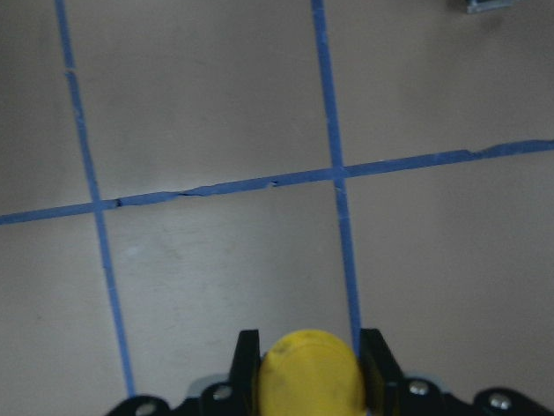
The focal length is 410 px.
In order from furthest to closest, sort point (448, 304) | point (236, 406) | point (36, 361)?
1. point (36, 361)
2. point (448, 304)
3. point (236, 406)

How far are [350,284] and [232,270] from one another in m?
0.110

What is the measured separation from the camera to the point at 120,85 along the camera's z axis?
15.09 inches

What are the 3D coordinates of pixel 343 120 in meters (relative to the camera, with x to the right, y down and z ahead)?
(0.056, -0.074, 0.347)

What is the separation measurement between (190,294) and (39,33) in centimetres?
29.1

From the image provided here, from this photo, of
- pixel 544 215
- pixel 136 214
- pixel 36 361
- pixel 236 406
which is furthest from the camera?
pixel 36 361

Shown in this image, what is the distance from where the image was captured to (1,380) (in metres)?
0.463

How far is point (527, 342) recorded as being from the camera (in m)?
0.344

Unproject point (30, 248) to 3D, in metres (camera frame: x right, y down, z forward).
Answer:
(-0.259, 0.043, 0.430)

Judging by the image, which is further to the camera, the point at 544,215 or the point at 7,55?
the point at 7,55

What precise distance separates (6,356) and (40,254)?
13.3cm

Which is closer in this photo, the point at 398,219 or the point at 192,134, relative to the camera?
the point at 398,219

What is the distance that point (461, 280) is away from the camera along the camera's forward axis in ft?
1.137

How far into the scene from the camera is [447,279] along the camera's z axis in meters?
0.349

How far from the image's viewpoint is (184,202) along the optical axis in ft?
1.271

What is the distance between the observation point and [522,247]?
0.333m

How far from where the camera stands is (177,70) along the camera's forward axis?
1.215ft

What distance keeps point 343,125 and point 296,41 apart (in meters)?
0.081

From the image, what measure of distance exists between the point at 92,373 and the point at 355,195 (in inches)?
13.20

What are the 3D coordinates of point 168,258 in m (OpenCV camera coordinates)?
(-0.105, 0.049, 0.399)

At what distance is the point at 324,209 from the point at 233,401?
263 millimetres

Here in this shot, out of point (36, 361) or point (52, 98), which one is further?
point (36, 361)

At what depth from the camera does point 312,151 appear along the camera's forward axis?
356 mm
